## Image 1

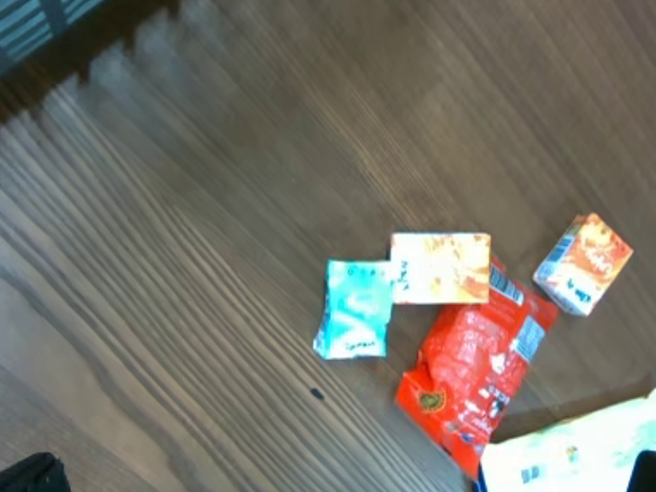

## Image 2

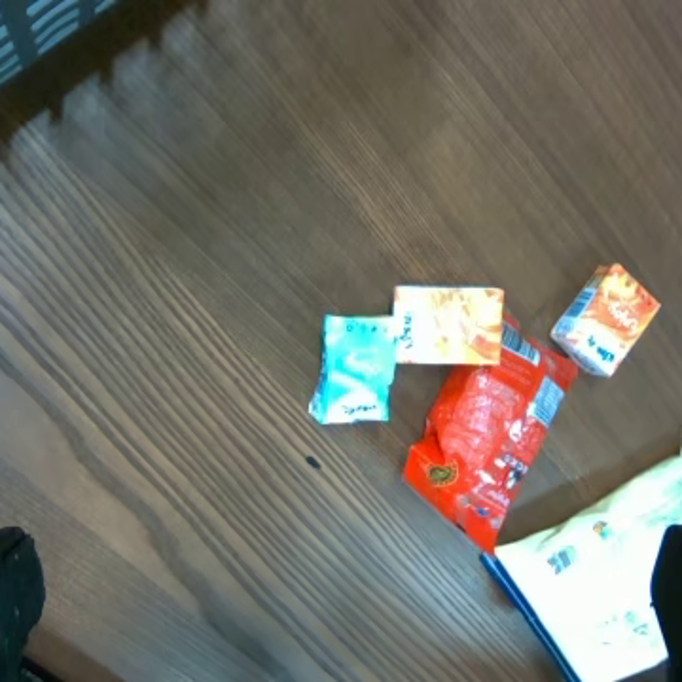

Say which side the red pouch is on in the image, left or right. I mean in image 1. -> right
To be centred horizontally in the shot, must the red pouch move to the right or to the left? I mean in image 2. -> left
